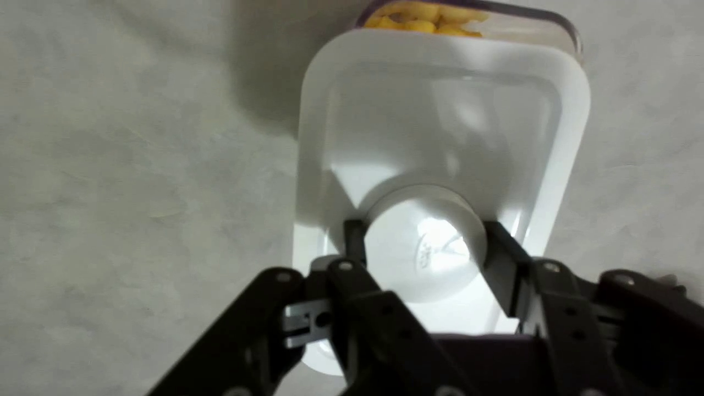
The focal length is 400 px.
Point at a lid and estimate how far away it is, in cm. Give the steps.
Location: (443, 116)
Opposite edges: (298, 165), (561, 197)
Size in the image = √((561 - 298)² + (197 - 165)²) = 265 px
True size ≈ 11.9 cm
Distance from the camera = focal length × true size / size in the image = 400 × 11.9 / 265 = 18.0 cm
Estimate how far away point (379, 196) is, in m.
0.178
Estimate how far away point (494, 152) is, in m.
0.175
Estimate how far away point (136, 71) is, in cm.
30.8
